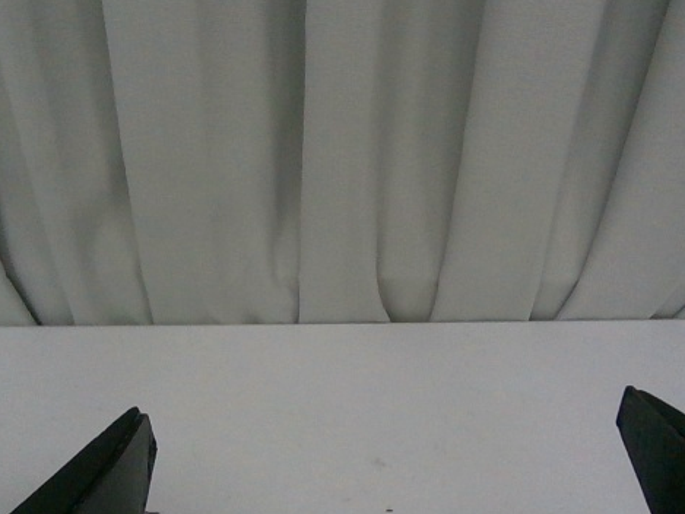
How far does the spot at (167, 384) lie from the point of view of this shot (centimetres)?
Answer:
50.1 centimetres
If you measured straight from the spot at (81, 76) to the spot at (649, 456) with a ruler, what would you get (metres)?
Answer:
0.457 metres
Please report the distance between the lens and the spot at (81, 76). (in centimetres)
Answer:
43.7 centimetres
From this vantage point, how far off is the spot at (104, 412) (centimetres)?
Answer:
46.8 centimetres
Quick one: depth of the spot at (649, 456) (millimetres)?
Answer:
93 millimetres
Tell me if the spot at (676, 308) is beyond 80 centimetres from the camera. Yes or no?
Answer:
no
